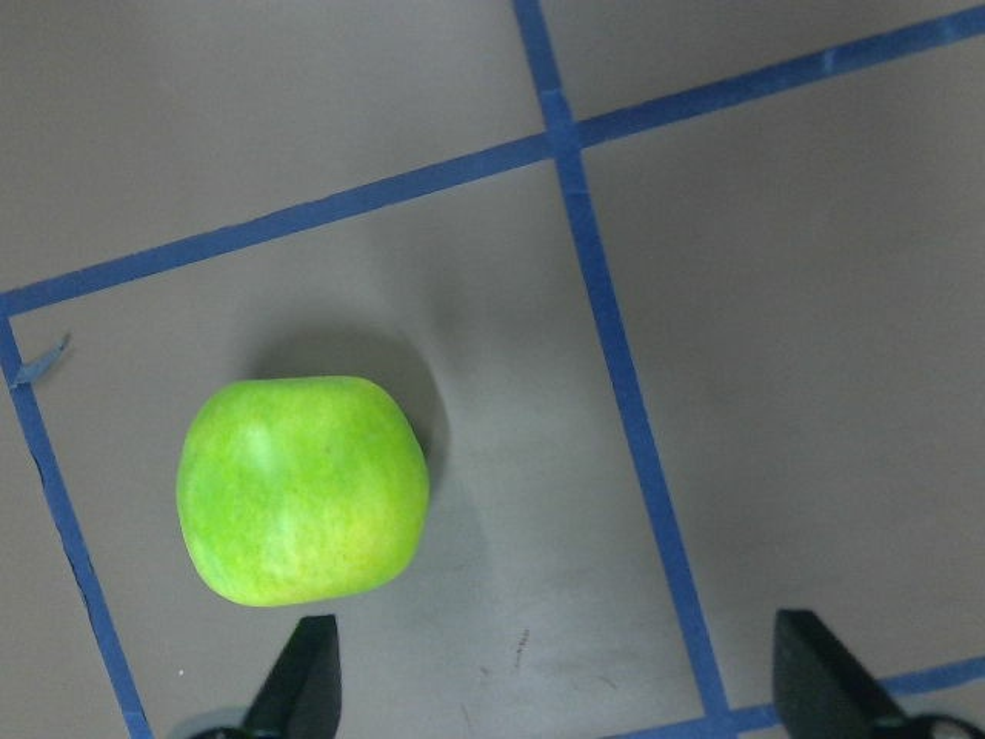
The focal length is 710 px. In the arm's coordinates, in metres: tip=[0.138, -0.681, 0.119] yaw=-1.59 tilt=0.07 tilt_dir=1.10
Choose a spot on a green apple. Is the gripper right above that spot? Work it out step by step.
Green apple: at (302, 473)
Spot straight below the gripper: (550, 493)
Error right in the image: about -0.073 m
Error up in the image: about 0.026 m
Image right, in the arm's axes = (cos(yaw), sin(yaw)) = (cos(-1.59), sin(-1.59)) = (-0.019, -1.000)
Image up, in the arm's axes = (-sin(yaw), cos(yaw)) = (1.000, -0.019)
Move = error right * image right + error up * image up = -0.073 * (-0.019, -1.000) + 0.026 * (1.000, -0.019) = (0.027, 0.073) m
New position = tip + move = (0.138, -0.681) + (0.027, 0.073) = (0.165, -0.608) m
Length of the move = sqrt(0.027^2 + 0.073^2) = 0.078 m
Lined up (within 0.02 m)? 0.078 >= 0.02, so no
